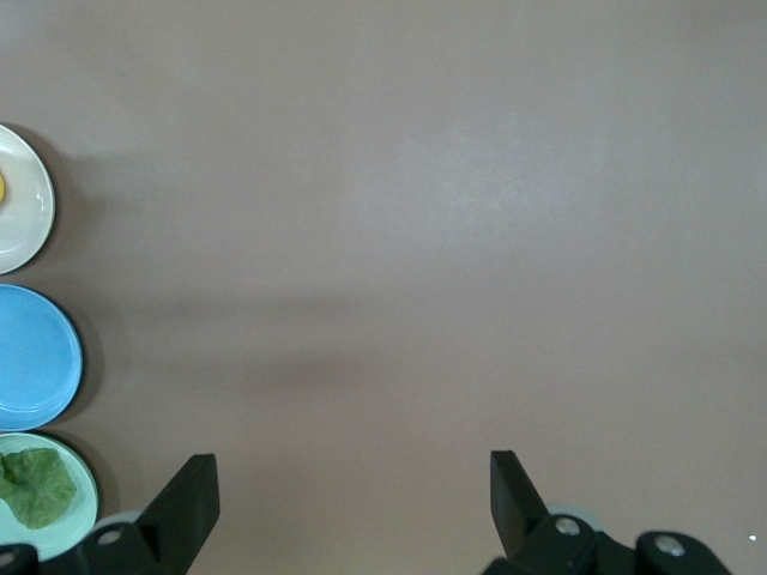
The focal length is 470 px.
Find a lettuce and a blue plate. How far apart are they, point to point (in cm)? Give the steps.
Lettuce: pixel (38, 490), depth ≈ 63.6 cm
Blue plate: pixel (41, 350), depth ≈ 61.6 cm
Offset in the image plane ≈ 19.8 cm
Depth offset = 63.6 - 61.6 = 2.0 cm
Straight-line distance = √(offset in the image plane² + depth offset²) = √(19.8² + 2.0²) = 19.9 cm
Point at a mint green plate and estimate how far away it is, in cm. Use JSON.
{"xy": [56, 538], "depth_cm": 64.6}
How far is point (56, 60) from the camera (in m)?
0.583
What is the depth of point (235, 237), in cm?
60.4
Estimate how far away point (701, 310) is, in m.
0.602
